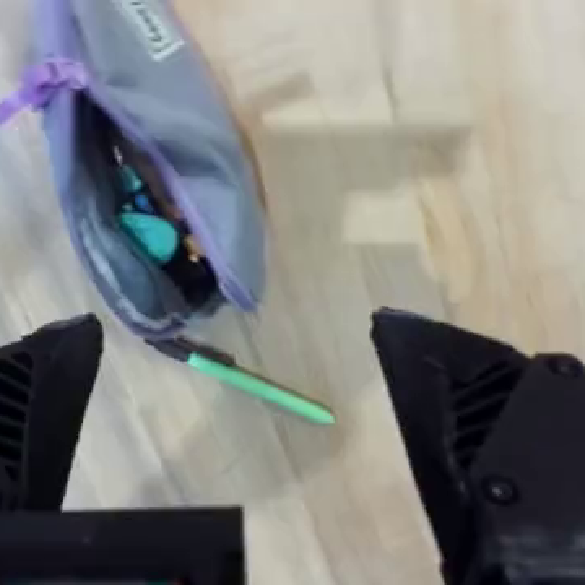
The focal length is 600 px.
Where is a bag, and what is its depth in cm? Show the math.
Position in the image: (137, 72)
Endpoints: (62, 204), (225, 107)
Size in the image = √((225 - 62)² + (204 - 107)²) = 190 px
Real size ≈ 10.1 cm
Depth = focal length × real size / size in the image = 600 × 10.1 / 190 = 31.9 cm
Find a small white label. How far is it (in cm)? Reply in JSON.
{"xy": [163, 41], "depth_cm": 30.7}
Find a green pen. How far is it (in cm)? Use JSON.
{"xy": [216, 364], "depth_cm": 41.2}
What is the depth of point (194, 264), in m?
0.368
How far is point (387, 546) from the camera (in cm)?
46.0
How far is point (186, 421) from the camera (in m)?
0.432
